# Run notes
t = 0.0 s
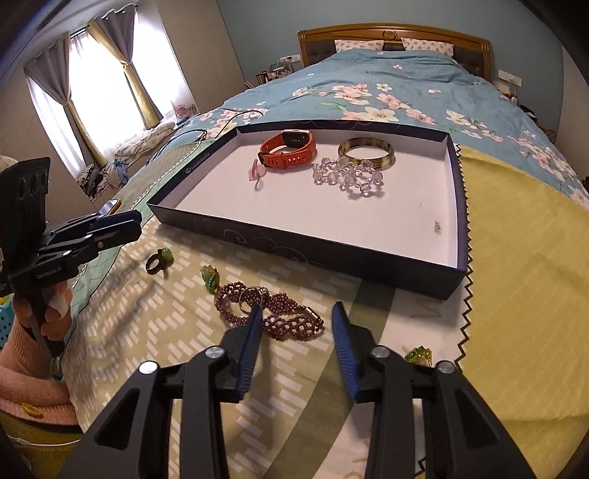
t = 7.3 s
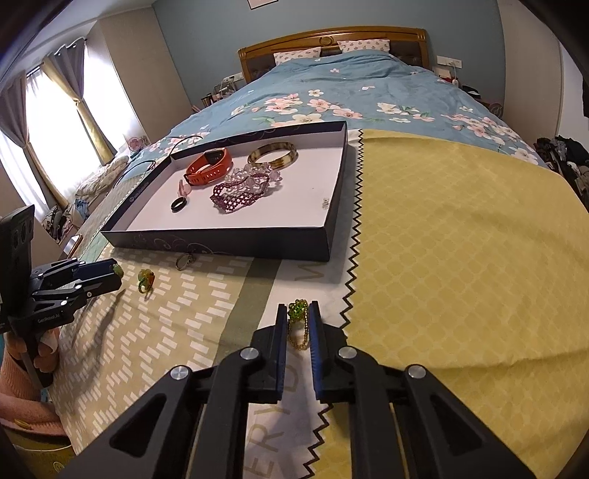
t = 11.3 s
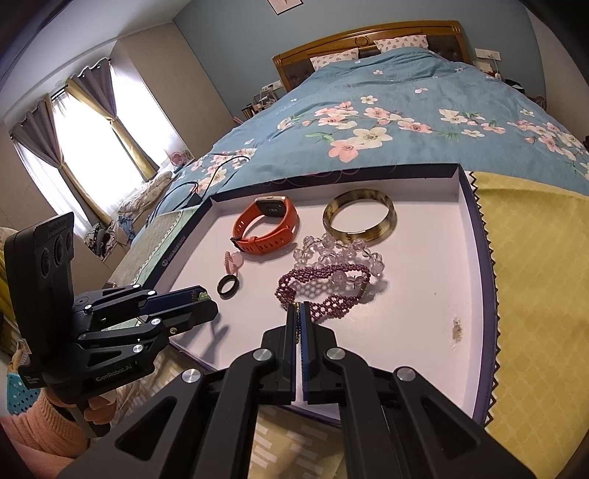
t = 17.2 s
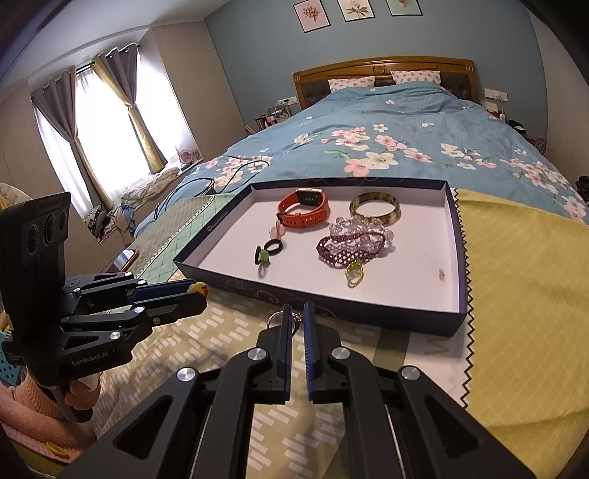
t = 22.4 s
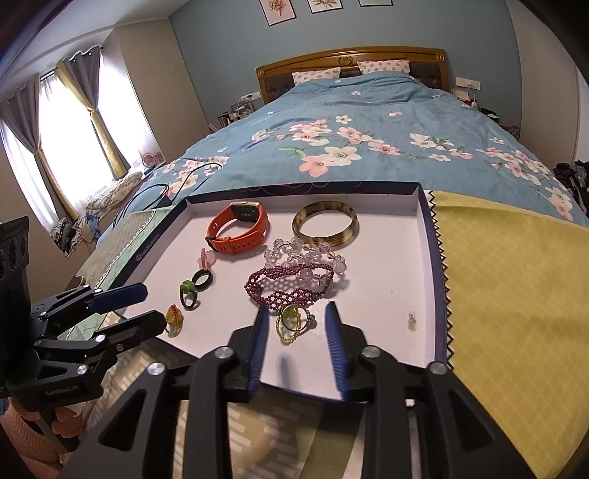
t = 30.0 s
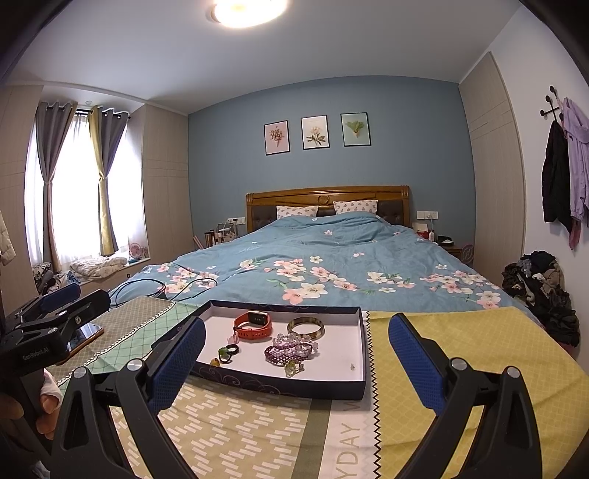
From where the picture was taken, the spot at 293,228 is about 2.05 meters away.
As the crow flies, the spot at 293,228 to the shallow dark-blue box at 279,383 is 1.87 meters.
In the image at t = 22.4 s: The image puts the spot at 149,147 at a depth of 1.93 meters.
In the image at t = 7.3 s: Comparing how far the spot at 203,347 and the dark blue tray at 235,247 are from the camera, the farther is the dark blue tray at 235,247.
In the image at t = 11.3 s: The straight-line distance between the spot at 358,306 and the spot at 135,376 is 0.14 meters.
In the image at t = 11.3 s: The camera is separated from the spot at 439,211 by 0.16 meters.
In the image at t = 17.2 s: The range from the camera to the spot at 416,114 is 0.99 meters.
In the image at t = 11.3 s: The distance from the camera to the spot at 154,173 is 2.05 meters.
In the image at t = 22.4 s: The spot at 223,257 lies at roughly 0.22 meters from the camera.
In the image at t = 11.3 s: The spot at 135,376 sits 0.09 meters from the camera.
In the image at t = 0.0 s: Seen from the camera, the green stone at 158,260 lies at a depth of 0.20 meters.
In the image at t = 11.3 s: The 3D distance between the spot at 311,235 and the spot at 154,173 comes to 2.60 meters.
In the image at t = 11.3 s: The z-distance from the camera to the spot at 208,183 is 0.76 meters.
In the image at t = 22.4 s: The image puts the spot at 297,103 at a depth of 1.27 meters.
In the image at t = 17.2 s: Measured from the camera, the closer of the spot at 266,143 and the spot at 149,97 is the spot at 266,143.
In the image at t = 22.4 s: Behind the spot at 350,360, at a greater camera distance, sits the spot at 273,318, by 0.09 meters.
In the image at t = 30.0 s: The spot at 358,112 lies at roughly 2.08 meters from the camera.
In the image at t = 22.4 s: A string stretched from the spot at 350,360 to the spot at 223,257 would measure 0.18 meters.
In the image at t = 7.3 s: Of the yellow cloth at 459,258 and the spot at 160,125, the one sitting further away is the spot at 160,125.
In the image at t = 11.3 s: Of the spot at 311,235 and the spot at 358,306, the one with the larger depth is the spot at 311,235.
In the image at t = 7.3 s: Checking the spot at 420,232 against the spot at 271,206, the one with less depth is the spot at 420,232.
